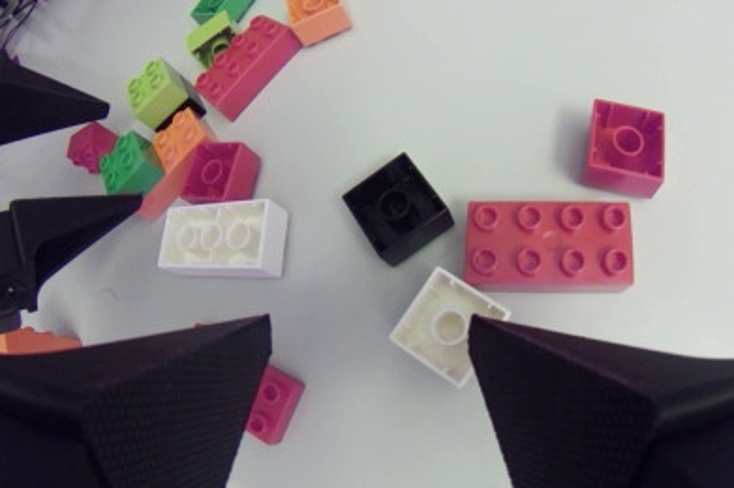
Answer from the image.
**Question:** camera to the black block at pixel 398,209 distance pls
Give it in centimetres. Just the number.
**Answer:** 17.1

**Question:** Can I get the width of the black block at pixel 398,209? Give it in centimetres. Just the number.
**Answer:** 3.1

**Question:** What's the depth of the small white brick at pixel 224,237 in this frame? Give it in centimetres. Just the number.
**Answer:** 18.7

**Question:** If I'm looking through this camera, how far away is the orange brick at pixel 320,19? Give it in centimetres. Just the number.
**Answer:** 22.1

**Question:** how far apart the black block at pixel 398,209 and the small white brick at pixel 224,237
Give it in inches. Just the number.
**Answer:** 3.2

